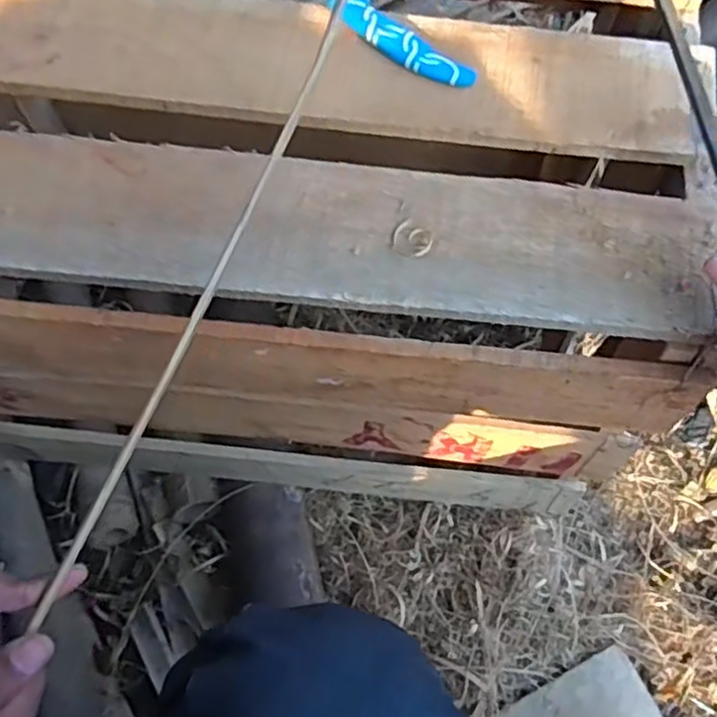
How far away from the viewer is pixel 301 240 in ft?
1.256

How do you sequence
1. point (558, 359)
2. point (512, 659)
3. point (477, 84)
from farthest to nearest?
point (512, 659) > point (477, 84) > point (558, 359)

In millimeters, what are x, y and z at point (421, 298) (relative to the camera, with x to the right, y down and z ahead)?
(34, -31, 371)

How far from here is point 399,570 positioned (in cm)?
66.2

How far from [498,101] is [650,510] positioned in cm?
47.4

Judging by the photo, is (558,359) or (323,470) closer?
(558,359)

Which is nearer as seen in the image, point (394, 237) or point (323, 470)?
point (394, 237)

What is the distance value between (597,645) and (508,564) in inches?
4.78

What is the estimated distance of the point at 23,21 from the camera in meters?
0.459

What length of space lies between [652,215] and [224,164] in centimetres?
23.6

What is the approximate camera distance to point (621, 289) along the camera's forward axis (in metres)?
0.366

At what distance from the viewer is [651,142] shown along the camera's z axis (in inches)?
16.08

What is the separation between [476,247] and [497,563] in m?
0.367

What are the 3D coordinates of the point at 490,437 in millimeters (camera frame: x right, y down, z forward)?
(96, 58, 500)

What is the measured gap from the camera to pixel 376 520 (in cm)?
68.9

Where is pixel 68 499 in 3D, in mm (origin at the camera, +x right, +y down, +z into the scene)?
(-281, 140, 723)

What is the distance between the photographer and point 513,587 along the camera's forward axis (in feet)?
2.098

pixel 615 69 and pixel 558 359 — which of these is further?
pixel 615 69

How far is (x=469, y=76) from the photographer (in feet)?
1.397

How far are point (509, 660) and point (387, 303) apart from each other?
434 millimetres

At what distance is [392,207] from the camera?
0.392 meters

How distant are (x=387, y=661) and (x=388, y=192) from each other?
0.243 m

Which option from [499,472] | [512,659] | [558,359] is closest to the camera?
[558,359]
